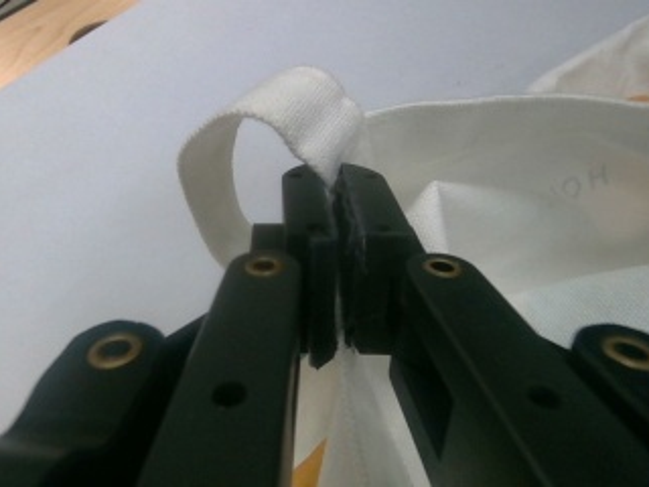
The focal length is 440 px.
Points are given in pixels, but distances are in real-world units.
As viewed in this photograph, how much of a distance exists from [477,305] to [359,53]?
252mm

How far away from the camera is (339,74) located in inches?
10.83

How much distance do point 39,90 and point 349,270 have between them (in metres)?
0.267

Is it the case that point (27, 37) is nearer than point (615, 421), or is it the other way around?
point (615, 421)

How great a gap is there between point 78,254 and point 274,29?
196 millimetres

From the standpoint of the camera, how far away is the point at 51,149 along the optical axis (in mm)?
237

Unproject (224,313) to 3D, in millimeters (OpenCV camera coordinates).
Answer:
(-16, 11, 68)

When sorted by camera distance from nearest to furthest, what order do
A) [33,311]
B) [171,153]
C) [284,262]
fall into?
1. [284,262]
2. [33,311]
3. [171,153]

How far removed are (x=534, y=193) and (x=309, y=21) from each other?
20.2 cm

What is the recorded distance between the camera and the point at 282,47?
0.938 ft

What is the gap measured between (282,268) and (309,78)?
68 mm

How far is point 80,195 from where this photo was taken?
0.223 m

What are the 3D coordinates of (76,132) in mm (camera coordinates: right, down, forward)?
(-144, -64, 244)

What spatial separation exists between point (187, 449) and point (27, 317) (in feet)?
0.608

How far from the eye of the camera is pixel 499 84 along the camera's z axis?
269mm

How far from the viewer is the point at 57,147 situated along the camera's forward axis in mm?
238

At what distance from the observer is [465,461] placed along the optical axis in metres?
0.063

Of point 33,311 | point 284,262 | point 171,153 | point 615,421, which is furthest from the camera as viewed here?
point 171,153

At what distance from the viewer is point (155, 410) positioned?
0.059 meters

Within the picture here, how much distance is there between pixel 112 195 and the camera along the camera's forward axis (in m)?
0.223

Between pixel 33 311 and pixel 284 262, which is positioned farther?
pixel 33 311

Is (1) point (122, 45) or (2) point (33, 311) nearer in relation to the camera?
(2) point (33, 311)

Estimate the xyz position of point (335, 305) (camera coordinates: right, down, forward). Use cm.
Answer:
(0.2, 1.3, 9.2)
